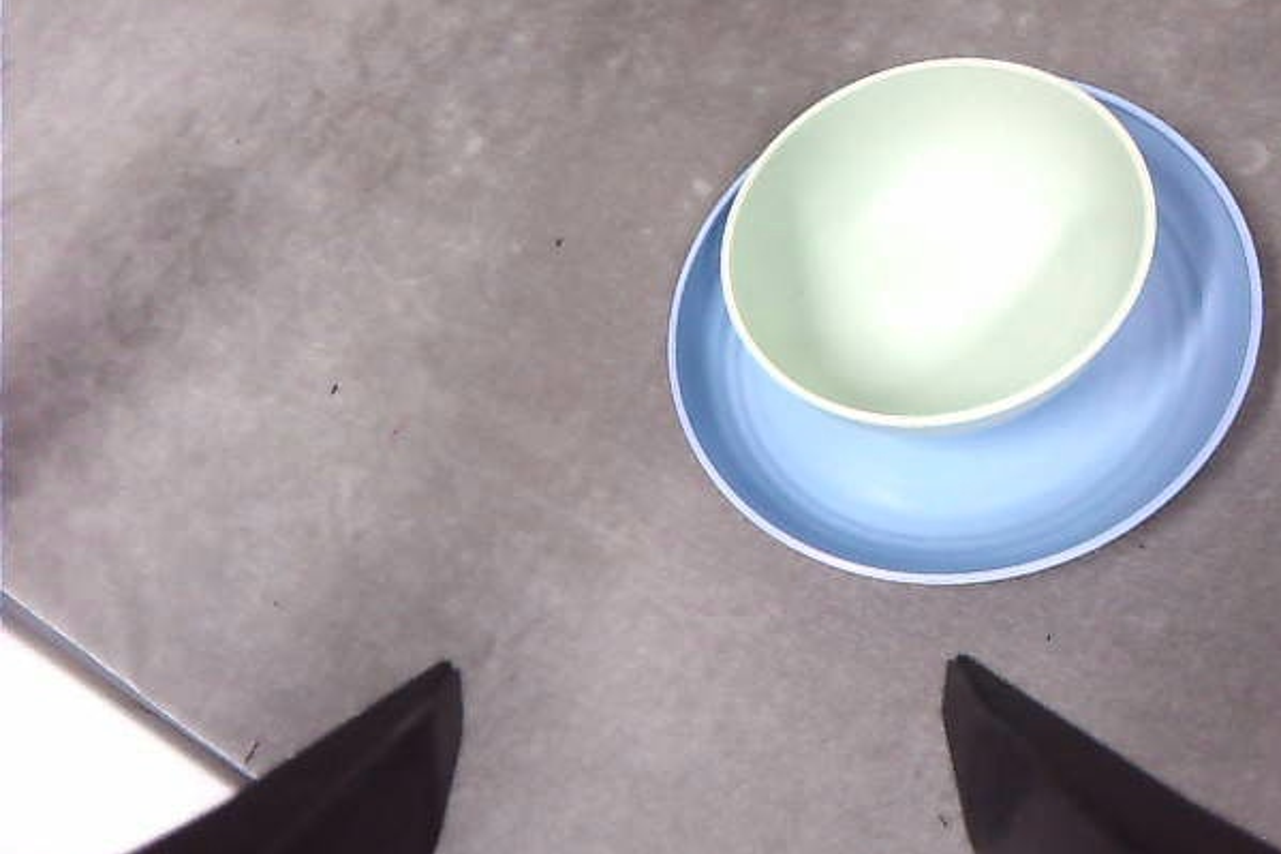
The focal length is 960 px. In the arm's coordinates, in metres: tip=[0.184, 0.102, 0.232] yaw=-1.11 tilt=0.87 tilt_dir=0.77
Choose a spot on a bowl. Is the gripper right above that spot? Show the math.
Bowl: pixel (935, 238)
Going straight down, the gripper lands at: (927, 832)
Offset right in the image ≈ 0.025 m
Offset up in the image ≈ 0.217 m
Image right, in the arm's axes = (cos(yaw), sin(yaw)) = (cos(-1.11), sin(-1.11)) = (0.445, -0.896)
Image up, in the arm's axes = (-sin(yaw), cos(yaw)) = (0.896, 0.445)
Move = offset right * image right + offset up * image up = 0.025 * (0.445, -0.896) + 0.217 * (0.896, 0.445) = (0.206, 0.074) m
New position = tip + move = (0.184, 0.102) + (0.206, 0.074) = (0.390, 0.176) m
Distance to move = sqrt(0.206^2 + 0.074^2) = 0.219 m
Lined up (within 0.02 m)? 0.219 >= 0.02, so no
